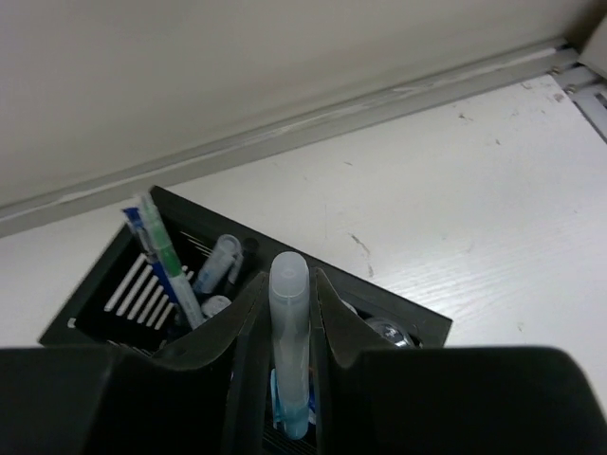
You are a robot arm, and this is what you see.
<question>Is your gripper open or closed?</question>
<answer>Mostly closed, around an object</answer>
<question>How far apart are the pale stubby marker at column 214, row 263 and the point at column 289, row 322 in real space, point to point in centimetres?</question>
<answer>9.1 centimetres</answer>
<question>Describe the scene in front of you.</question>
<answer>A black container with slotted sides sits on a scuffed white surface, holding pens, markers and other small items. Two dark gripper fingers are in the foreground with a pale, round-ended, marker-like object between them. A plain, light-coloured wall or panel rises behind the surface.</answer>
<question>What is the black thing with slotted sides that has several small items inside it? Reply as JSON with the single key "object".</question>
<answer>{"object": "organiser"}</answer>
<question>Is it the green-white pen at column 159, row 248 or the point at column 289, row 322 that's farther from the camera?</question>
<answer>the green-white pen</answer>
